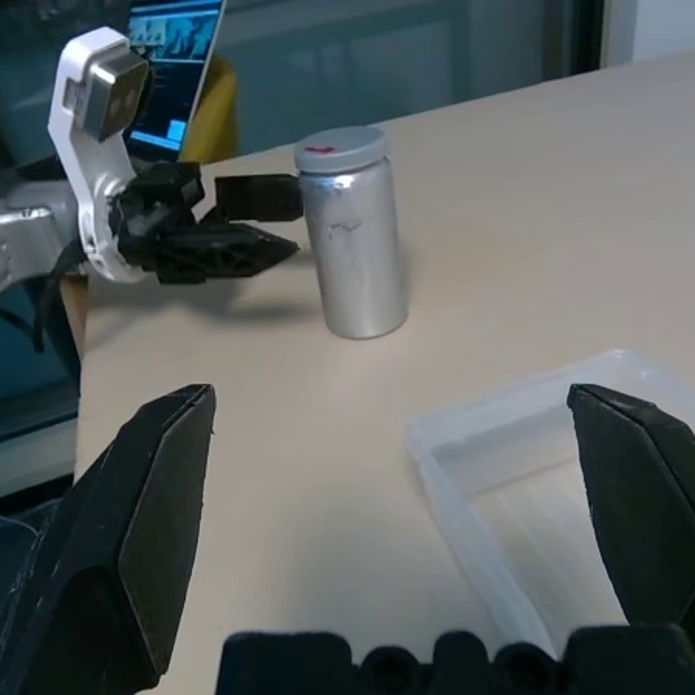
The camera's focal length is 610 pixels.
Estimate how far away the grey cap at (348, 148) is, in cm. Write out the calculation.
Actual span ≈ 4.9 cm
Opposite edges: (296, 159), (386, 141)
Span in pixels = √((386 - 296)² + (159 - 141)²) = 92 px
Depth = focal length · actual span / span in pixels = 610 · 4.9 / 92 = 32.5 cm
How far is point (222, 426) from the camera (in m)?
0.339
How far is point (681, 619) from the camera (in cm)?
8.1
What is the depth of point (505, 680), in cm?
5.8
